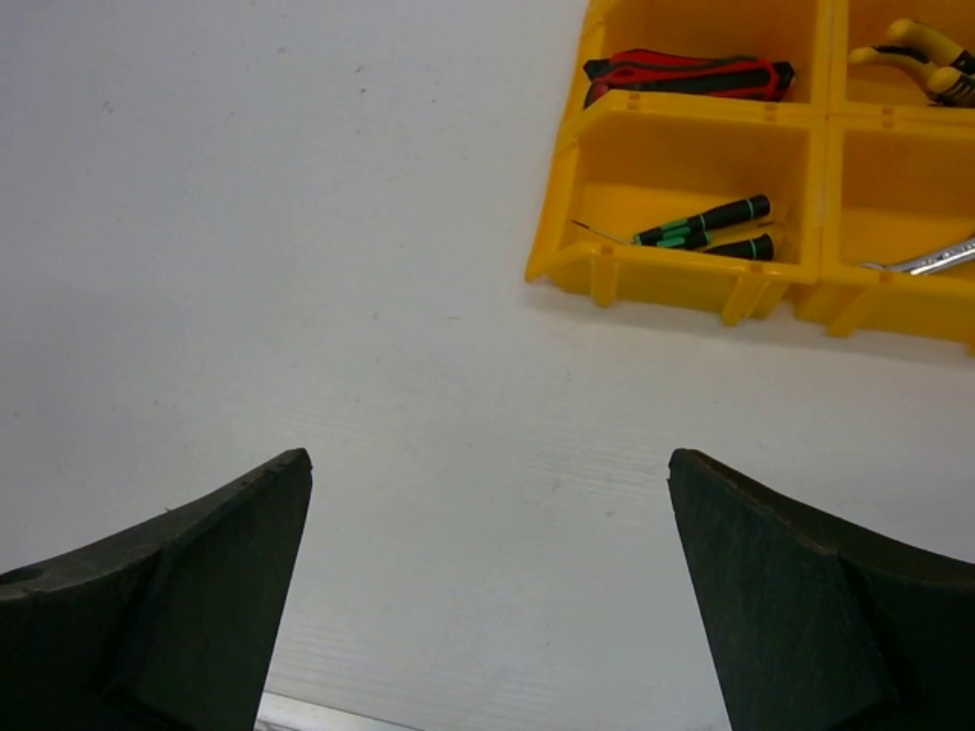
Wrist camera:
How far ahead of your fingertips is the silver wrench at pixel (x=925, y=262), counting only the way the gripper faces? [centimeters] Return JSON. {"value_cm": 24.1}
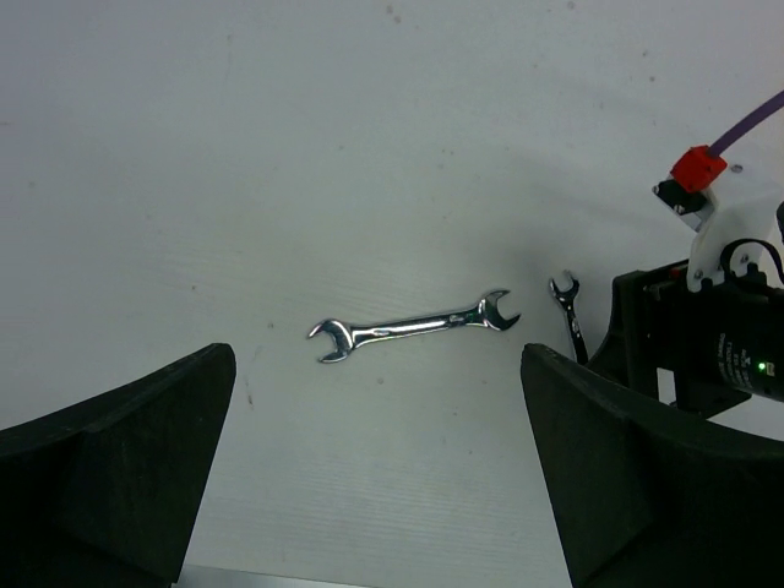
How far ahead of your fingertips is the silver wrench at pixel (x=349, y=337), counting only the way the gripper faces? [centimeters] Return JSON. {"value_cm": 12.6}
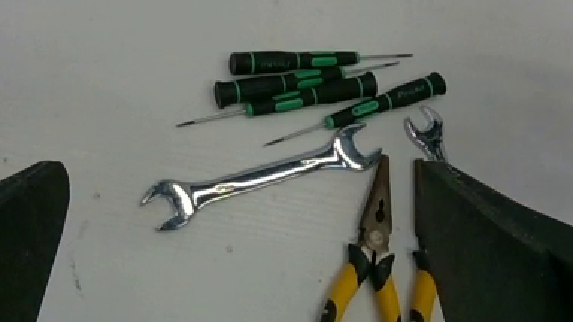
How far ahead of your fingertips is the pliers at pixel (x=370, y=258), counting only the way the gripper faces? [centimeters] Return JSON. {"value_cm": 8.8}
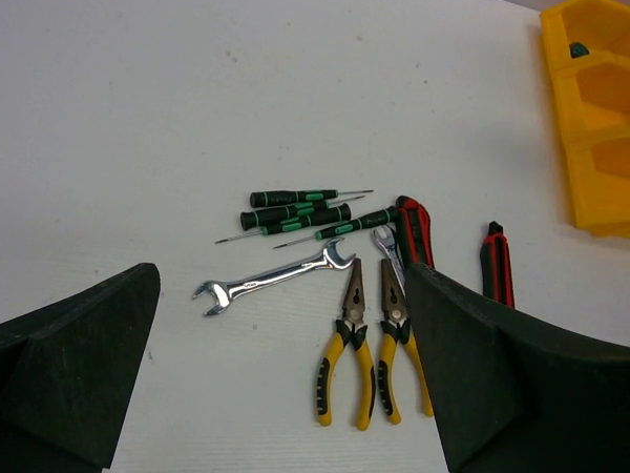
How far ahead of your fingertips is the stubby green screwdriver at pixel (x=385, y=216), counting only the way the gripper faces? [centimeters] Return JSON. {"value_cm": 21.3}
